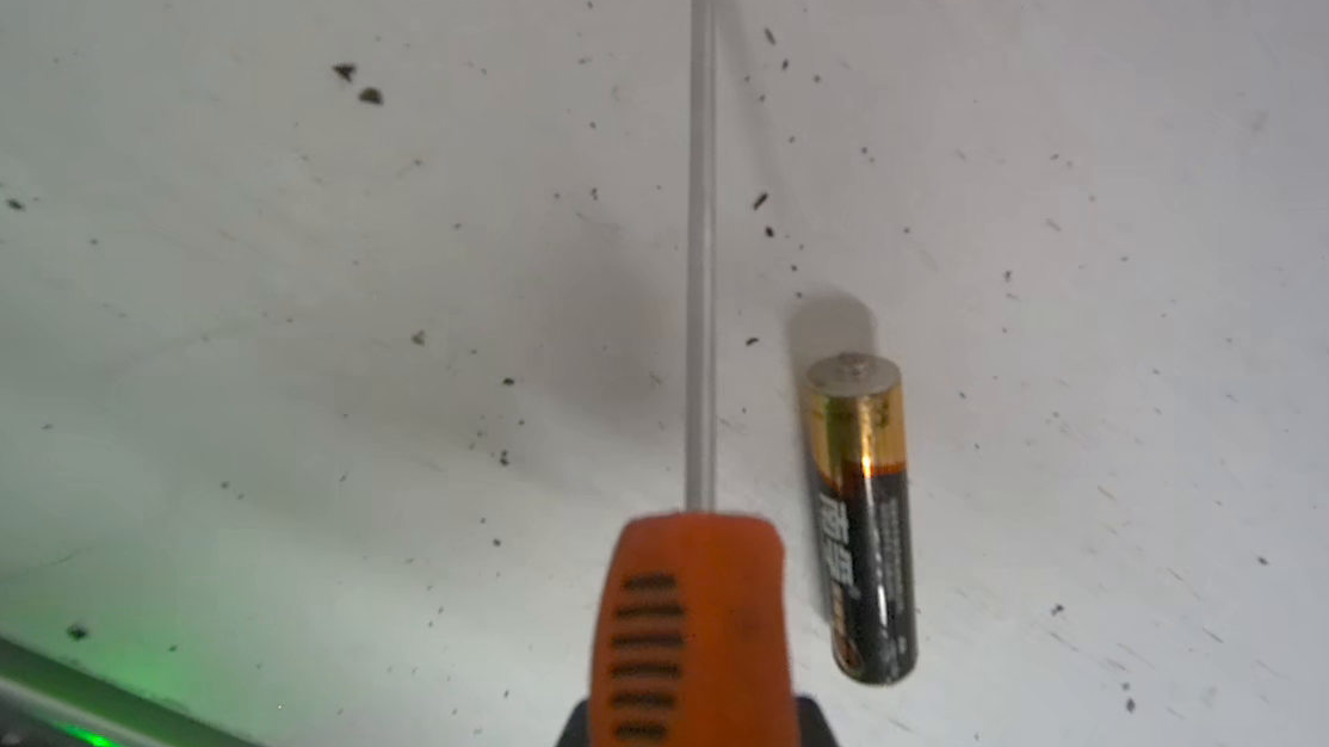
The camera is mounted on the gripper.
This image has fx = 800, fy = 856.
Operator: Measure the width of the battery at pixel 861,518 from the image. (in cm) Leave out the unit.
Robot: 1.5
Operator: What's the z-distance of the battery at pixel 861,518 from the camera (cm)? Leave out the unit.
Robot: 12.3
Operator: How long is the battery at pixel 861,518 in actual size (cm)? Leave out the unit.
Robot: 5.2
